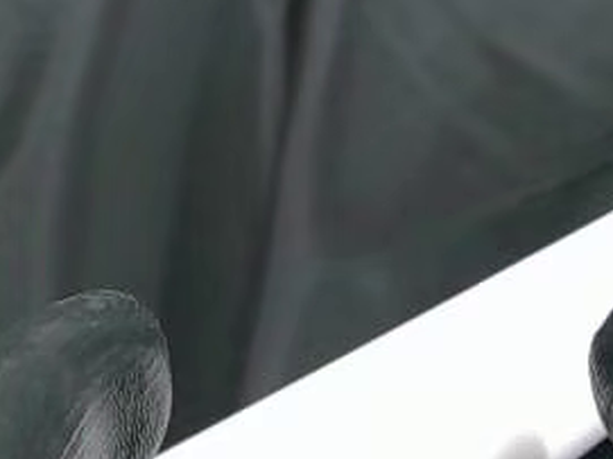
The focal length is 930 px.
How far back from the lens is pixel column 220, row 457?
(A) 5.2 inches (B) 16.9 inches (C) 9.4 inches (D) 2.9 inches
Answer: A
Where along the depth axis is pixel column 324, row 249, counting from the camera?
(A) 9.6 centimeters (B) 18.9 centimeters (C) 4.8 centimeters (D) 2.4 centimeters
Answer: B
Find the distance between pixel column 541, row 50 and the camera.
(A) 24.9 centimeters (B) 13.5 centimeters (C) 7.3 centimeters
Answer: A
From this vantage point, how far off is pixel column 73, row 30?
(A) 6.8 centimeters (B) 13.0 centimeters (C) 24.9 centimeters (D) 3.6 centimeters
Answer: C
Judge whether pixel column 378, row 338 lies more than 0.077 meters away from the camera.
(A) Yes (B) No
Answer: A
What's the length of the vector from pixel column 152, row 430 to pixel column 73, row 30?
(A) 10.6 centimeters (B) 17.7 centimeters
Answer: B
